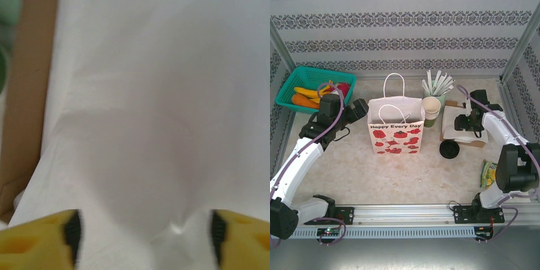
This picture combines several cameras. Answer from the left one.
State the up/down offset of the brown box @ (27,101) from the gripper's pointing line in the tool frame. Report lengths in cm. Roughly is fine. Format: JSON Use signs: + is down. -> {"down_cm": -3}
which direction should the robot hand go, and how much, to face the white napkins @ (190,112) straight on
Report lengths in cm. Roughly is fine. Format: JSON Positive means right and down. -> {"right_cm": 4, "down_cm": -1}
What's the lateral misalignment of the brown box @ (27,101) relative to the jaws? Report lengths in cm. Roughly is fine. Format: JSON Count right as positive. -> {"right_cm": -8}
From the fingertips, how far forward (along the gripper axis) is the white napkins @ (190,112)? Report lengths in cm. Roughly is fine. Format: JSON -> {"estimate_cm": 10}
